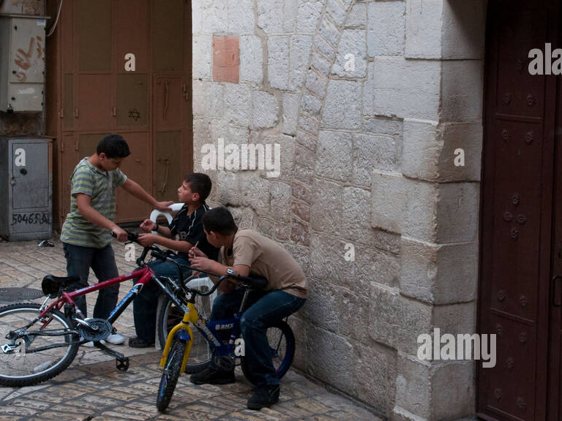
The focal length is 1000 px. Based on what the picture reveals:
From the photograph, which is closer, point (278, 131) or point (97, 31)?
point (278, 131)

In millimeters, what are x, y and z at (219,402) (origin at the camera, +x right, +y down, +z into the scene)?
(-374, 1172, 6141)

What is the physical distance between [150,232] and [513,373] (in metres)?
2.51

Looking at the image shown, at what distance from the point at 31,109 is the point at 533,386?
24.3 ft

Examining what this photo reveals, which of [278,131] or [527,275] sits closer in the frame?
[527,275]

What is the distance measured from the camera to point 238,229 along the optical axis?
7087 mm

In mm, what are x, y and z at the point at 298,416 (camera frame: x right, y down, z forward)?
(100, 1215, 5938)

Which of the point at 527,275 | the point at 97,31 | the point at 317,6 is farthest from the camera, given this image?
the point at 97,31

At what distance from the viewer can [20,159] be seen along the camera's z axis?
11095 mm

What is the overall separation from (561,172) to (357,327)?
171 centimetres

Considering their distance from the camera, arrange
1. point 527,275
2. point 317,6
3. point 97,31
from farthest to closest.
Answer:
point 97,31 → point 317,6 → point 527,275

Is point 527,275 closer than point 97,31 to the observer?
Yes

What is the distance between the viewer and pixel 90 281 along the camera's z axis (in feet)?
30.7

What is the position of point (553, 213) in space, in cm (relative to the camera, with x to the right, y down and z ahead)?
(137, 1, 513)

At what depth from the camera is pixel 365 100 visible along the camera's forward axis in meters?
5.96

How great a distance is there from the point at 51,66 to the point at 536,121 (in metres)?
7.48

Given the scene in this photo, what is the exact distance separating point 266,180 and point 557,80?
247 centimetres

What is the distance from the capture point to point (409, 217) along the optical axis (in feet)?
18.4

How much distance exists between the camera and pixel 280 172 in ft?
22.4

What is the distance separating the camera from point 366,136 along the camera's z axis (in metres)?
5.96

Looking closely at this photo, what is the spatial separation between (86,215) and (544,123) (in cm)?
317

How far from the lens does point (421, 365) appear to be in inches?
219

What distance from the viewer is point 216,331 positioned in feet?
20.7
